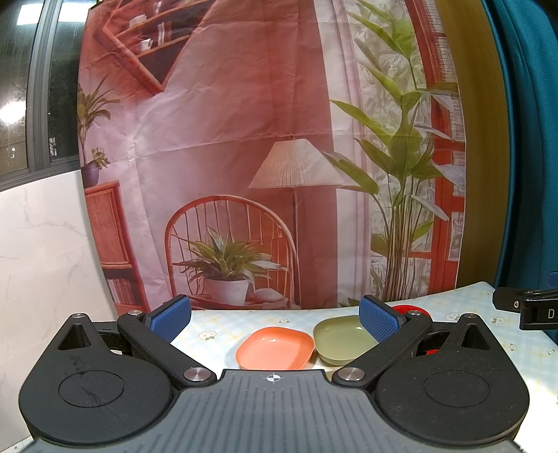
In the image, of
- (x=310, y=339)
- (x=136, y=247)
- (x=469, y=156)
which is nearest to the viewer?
(x=310, y=339)

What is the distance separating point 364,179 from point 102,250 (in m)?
0.903

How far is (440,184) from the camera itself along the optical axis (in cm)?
59.9

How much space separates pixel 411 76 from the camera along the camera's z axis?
0.524m

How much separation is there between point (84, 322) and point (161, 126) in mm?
723

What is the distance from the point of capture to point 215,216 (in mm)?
717

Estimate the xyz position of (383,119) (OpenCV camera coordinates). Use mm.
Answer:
(281, -297, 577)

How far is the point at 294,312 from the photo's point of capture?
0.693 metres

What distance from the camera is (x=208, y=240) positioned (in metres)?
0.743

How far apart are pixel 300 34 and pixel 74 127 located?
0.886 metres

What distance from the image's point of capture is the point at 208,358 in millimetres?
521

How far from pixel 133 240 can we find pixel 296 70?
28.16 inches

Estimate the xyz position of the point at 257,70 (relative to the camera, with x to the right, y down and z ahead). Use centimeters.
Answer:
(-4.1, -42.9, 58.1)

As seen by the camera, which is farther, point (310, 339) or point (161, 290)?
point (161, 290)

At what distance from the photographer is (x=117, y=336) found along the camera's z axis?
0.271ft

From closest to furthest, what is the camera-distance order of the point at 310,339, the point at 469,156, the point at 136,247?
the point at 310,339, the point at 469,156, the point at 136,247

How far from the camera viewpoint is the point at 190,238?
751mm

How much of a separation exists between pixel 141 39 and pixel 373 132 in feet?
2.526

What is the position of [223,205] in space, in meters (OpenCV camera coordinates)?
(-0.138, -0.082, 0.704)

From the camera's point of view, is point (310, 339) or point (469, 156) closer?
point (310, 339)

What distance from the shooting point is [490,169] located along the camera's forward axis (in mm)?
587

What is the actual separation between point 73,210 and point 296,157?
883 millimetres

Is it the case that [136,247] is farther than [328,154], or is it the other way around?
[136,247]
